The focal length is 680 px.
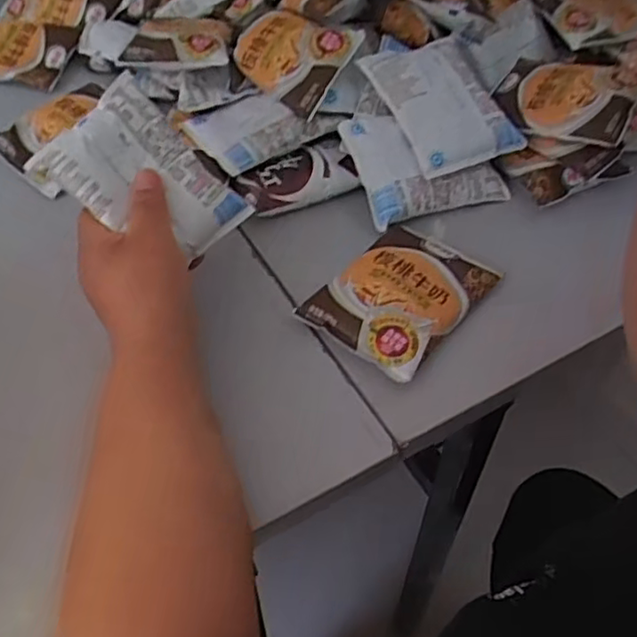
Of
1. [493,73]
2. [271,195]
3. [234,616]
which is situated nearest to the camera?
[234,616]

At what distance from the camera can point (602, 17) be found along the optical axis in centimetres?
62.7

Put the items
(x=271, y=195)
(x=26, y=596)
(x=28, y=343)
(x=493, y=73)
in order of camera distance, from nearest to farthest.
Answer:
(x=26, y=596) < (x=28, y=343) < (x=271, y=195) < (x=493, y=73)

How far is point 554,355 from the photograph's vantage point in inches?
18.88

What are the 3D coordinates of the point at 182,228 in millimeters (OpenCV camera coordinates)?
(-92, -62, 461)

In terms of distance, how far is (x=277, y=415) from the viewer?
0.69 meters

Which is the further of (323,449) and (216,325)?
(323,449)

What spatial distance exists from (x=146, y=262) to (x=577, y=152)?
1.176 ft

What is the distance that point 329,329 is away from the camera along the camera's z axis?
47.8 cm

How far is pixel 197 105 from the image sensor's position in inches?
23.66

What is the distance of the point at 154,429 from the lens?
1.253 feet

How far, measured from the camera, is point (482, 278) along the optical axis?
508 mm

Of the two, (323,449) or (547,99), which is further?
(323,449)

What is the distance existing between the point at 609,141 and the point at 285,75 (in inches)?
10.76

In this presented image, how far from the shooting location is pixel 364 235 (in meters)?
0.61

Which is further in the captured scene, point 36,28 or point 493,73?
point 36,28

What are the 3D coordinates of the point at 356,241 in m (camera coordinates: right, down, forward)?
(0.034, -0.069, 0.610)

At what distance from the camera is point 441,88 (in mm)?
557

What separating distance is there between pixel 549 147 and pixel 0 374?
45.4 centimetres

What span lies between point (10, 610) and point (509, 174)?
48.4 centimetres

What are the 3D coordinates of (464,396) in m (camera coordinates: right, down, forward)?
(0.099, 0.053, 0.459)

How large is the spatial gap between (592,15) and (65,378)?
55.8 cm

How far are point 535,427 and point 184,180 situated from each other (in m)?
0.48
